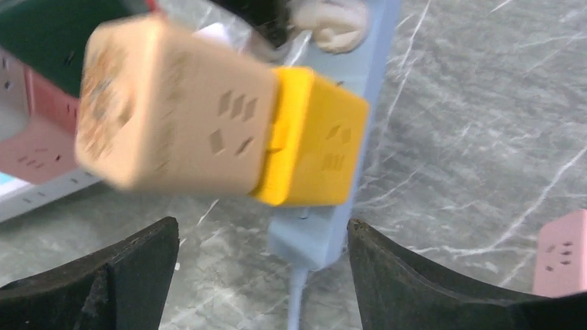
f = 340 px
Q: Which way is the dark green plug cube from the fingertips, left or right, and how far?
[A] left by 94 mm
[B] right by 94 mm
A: A
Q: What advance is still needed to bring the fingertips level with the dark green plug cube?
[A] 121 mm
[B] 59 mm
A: B
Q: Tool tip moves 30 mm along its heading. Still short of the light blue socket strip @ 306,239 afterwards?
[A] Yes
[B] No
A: B
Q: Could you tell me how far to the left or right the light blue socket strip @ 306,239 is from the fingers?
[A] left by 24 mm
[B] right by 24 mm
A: B
